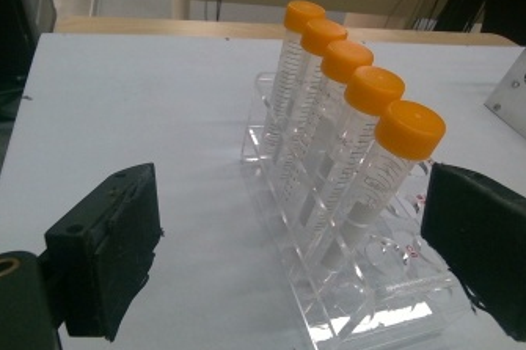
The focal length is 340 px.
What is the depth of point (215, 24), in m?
0.492
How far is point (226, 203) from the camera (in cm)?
23.3
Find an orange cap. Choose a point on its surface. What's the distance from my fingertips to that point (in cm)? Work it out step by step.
Where the fingertips would meet: at (285, 183), depth ~ 11.2 cm
Orange cap: at (409, 131), depth ~ 10.9 cm
Ahead = object depth - fingertip depth = 10.9 - 11.2 = -0.3 cm
Right of the fingertips ~ 3.9 cm
Down from the fingertips ~ -1.7 cm
Straight-line distance = sqrt(ahead**2 + right**2 + down**2) = sqrt((-0.3)**2 + 3.9**2 + (-1.7)**2) = 4.3 cm
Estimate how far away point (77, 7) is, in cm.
202.1
